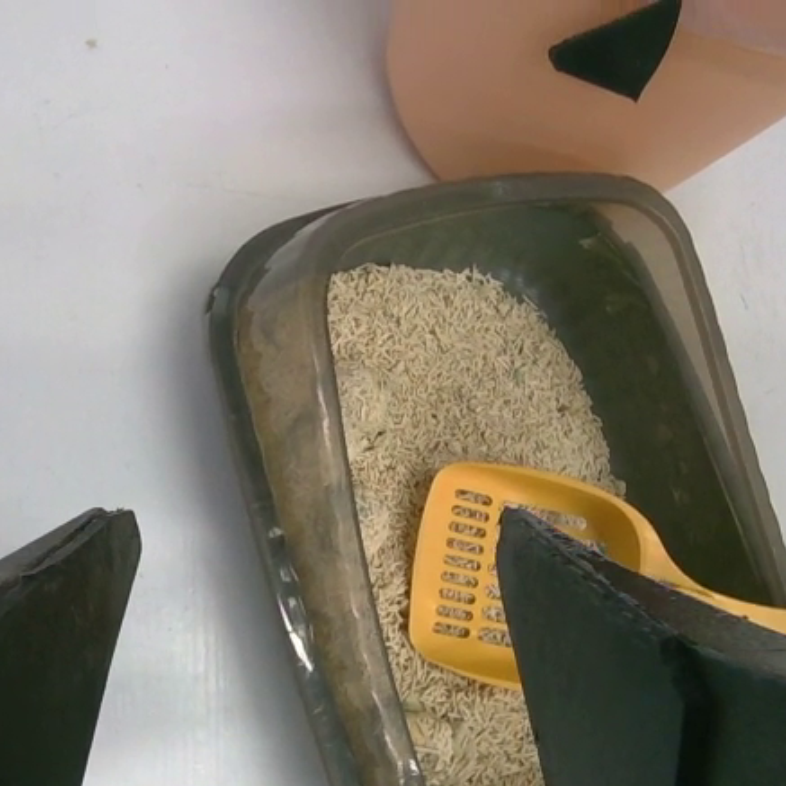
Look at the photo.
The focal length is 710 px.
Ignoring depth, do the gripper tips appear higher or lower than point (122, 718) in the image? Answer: Higher.
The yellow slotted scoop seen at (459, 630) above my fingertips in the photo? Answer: No.
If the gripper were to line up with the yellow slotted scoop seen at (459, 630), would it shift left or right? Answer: Right.
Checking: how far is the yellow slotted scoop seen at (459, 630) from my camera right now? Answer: 13.9 inches.
